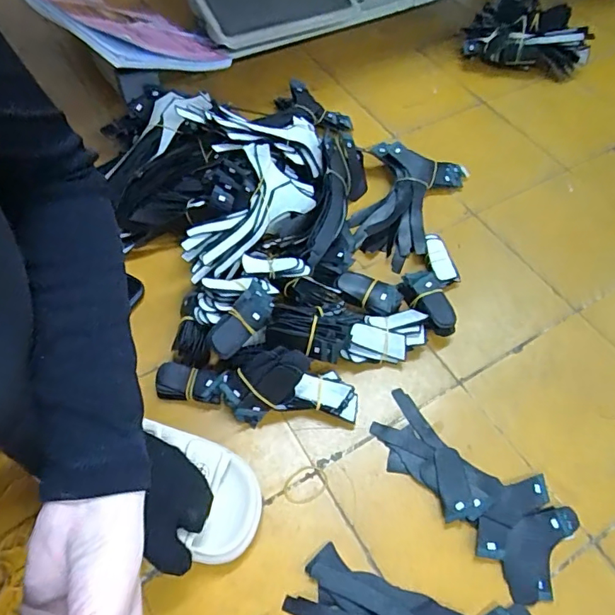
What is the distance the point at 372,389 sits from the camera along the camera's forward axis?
22.78 inches

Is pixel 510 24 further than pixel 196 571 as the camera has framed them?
Yes

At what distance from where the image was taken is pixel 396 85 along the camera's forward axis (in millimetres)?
891

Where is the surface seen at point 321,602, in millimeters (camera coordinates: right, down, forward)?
(13, 272, 460)

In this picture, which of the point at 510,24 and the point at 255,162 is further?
the point at 510,24

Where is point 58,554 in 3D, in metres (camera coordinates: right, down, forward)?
(-0.134, 0.133, 0.268)

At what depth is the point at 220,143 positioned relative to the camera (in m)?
0.630

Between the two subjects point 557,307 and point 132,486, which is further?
point 557,307

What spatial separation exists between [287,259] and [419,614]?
402 millimetres

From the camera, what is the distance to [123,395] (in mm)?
300

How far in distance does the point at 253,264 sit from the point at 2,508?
0.372 meters

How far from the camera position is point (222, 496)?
0.477m

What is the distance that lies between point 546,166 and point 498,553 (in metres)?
0.564

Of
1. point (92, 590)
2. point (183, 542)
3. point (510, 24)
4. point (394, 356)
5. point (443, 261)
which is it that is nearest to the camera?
point (92, 590)

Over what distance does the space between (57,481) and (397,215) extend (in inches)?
21.73

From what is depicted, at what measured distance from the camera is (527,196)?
0.748 meters

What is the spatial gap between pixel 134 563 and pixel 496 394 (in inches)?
17.47

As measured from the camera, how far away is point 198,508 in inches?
17.51

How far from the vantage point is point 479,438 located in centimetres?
54.9

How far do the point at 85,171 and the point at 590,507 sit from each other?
55.4 cm

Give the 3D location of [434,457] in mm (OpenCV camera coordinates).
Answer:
(136, 161, 534)

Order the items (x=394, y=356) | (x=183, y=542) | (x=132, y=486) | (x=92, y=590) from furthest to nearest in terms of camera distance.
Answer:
1. (x=394, y=356)
2. (x=183, y=542)
3. (x=132, y=486)
4. (x=92, y=590)

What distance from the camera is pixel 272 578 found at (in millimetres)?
473
